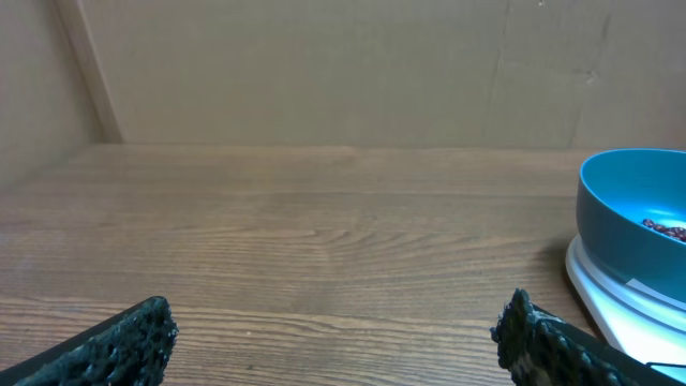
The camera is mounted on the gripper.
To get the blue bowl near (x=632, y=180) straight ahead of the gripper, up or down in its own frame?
down

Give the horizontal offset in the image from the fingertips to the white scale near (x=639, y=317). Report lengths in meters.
right 0.223 meters

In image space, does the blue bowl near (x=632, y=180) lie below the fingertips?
no

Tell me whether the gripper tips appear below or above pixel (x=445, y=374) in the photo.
above

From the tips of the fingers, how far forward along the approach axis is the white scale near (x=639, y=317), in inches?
4.8 inches

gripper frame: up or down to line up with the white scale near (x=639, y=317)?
down

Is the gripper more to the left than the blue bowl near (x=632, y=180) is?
yes

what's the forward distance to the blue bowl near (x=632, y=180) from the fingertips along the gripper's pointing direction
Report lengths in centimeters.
23.4 centimeters

